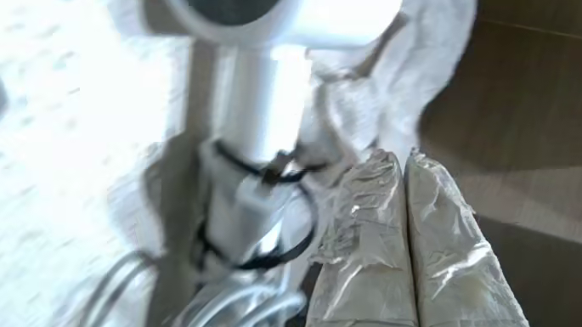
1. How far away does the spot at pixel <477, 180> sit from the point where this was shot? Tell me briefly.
The depth of the spot at pixel <477, 180> is 49.1cm.
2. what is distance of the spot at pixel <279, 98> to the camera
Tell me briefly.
Along the camera's viewing axis, the spot at pixel <279, 98> is 23.4cm out.
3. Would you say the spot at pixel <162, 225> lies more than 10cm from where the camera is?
yes
